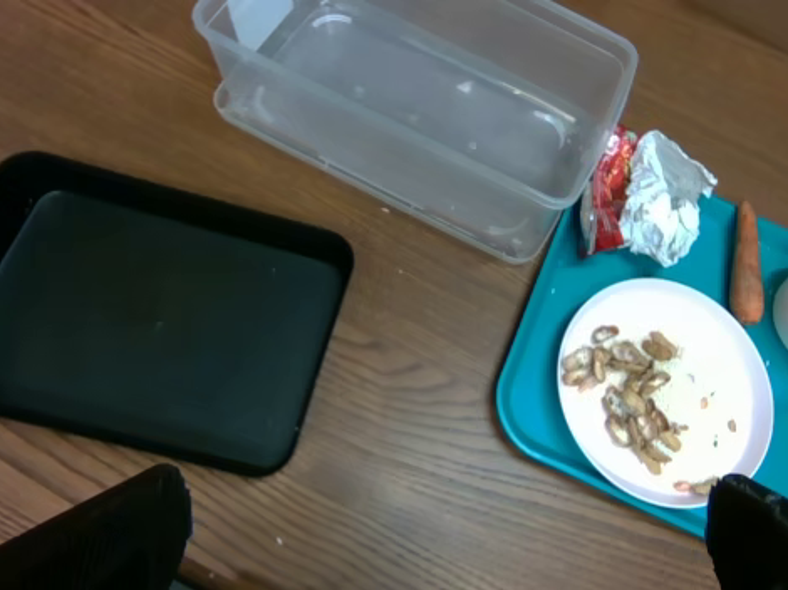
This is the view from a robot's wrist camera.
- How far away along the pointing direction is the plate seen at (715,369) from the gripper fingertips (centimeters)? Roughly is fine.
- 32 centimeters.
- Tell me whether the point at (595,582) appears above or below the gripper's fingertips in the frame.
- Below.
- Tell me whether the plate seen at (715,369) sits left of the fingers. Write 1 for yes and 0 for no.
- 0
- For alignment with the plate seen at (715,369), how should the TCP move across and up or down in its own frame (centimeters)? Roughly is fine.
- 22 centimeters right; 18 centimeters down.
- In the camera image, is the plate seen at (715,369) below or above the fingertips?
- Above.
